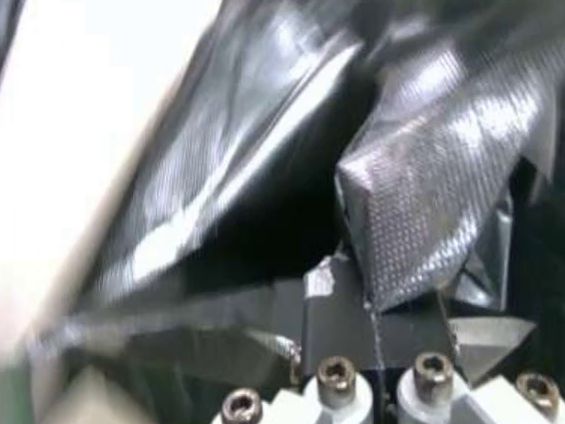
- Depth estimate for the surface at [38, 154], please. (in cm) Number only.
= 67.7
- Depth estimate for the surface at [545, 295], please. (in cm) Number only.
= 25.7
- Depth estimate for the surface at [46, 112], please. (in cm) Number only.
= 67.2
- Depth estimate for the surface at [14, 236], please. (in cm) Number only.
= 70.4
